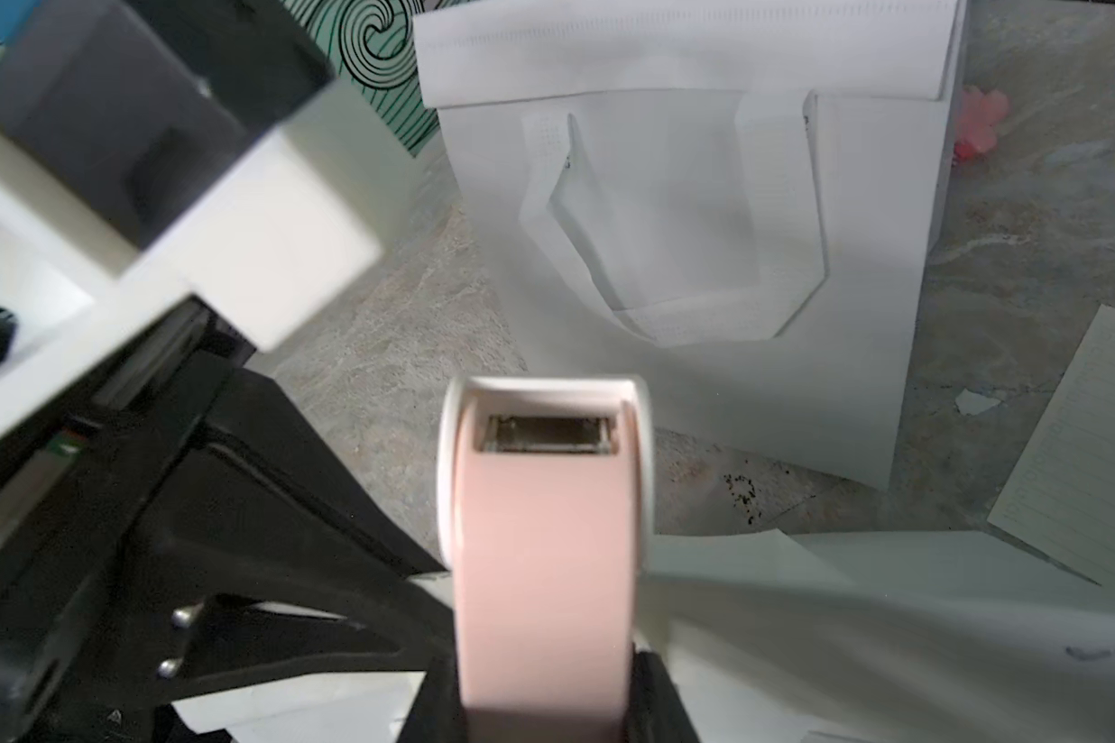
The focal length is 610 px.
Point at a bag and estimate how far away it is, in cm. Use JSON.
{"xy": [695, 123], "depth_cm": 26.0}
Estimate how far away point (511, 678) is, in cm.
8.2
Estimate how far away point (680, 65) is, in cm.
25.3
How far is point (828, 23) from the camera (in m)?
0.213
